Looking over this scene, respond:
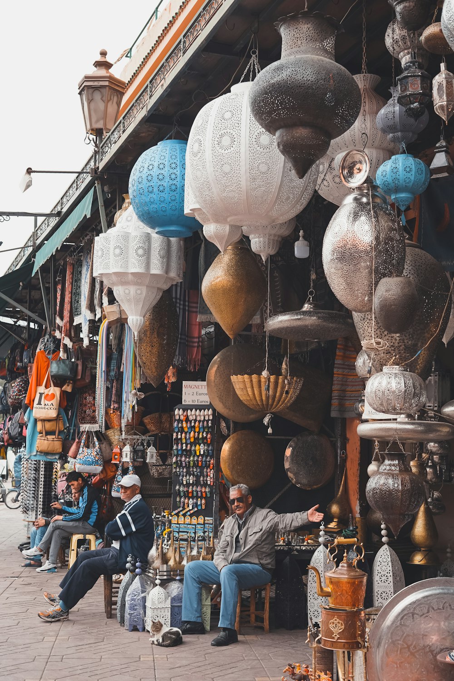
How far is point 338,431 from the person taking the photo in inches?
253

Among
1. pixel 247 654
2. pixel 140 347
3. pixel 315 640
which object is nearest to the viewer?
pixel 315 640

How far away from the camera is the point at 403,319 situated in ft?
9.57

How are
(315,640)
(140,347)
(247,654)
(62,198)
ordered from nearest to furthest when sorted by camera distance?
(315,640) → (247,654) → (140,347) → (62,198)

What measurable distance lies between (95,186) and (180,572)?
3157mm

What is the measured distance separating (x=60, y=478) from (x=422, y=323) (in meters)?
6.80

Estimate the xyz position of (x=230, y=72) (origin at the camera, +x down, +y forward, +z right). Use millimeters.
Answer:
(-1553, 4551, 20)

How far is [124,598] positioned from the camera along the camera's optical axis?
573 centimetres

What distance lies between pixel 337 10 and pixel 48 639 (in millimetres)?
4339

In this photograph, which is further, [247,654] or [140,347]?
[140,347]

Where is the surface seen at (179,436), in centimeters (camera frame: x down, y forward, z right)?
(82, 667, -40)

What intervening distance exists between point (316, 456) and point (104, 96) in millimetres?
3382

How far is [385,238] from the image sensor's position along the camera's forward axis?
3.04m

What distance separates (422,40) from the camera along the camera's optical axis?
8.95 ft

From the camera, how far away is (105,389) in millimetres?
7328

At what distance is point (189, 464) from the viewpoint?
658 cm

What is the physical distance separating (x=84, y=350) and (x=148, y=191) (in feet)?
17.2

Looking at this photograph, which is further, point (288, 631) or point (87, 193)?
point (87, 193)

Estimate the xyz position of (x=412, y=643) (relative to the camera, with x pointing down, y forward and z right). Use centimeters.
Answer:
(107, 277, 65)

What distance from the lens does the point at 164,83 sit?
462cm

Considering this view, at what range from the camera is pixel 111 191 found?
6.48 metres

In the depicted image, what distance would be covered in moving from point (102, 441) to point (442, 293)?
640cm

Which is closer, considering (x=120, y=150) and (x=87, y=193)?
(x=120, y=150)
